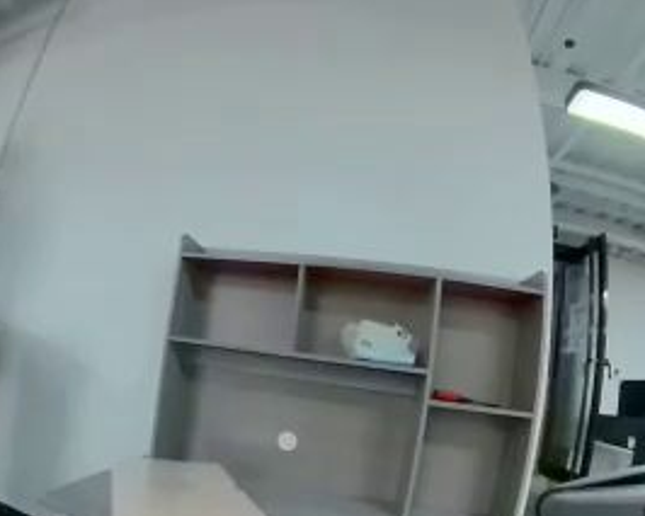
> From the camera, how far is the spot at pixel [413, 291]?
About 95.0 centimeters.
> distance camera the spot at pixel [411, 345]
About 81.0 centimeters.
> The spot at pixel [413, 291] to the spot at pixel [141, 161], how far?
About 93.8 centimeters.
